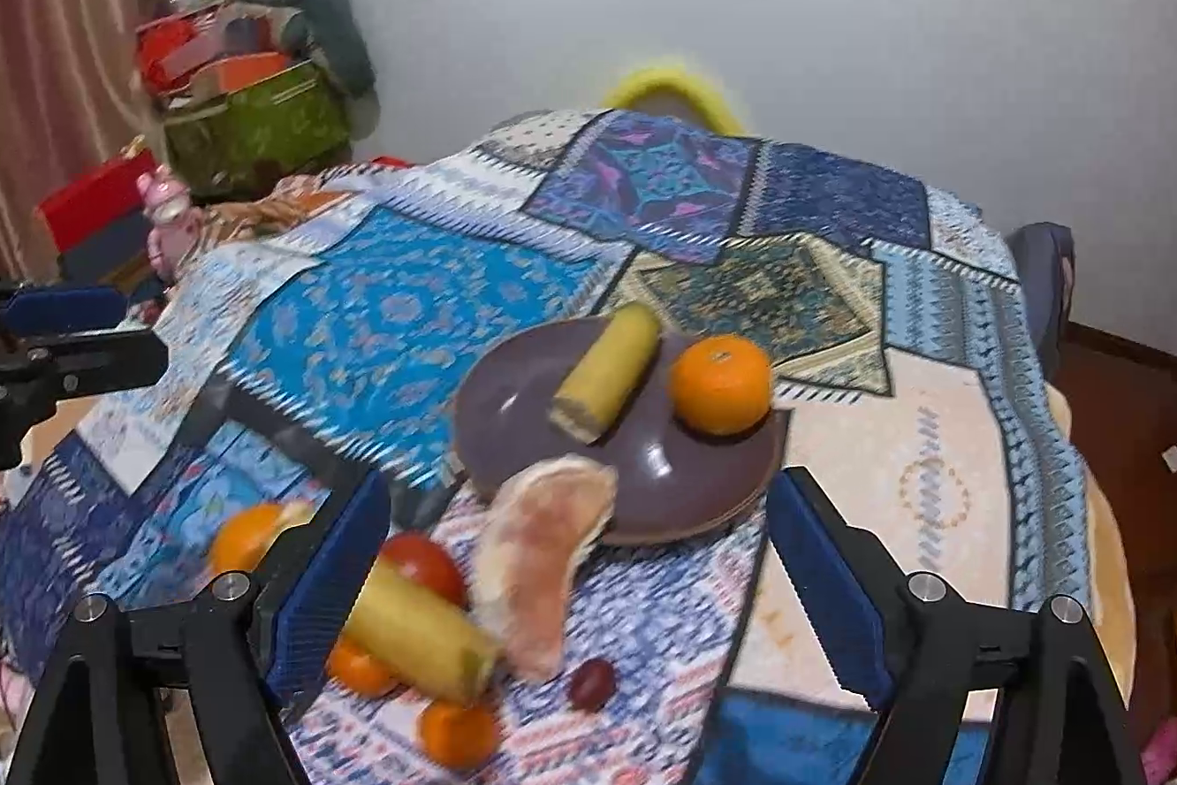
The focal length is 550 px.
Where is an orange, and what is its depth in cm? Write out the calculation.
Position in the image: (721, 381)
Edges: (669, 385), (771, 385)
Span in pixels = 771 - 669 = 102 px
True span ≈ 6.1 cm
Depth = focal length × true span / span in pixels = 550 × 6.1 / 102 = 32.9 cm
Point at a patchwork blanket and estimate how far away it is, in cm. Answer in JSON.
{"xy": [878, 293], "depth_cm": 43.7}
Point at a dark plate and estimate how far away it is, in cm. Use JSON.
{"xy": [681, 484], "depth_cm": 29.0}
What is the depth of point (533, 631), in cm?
21.6
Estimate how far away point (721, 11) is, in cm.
109.9
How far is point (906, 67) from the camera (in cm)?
101.6
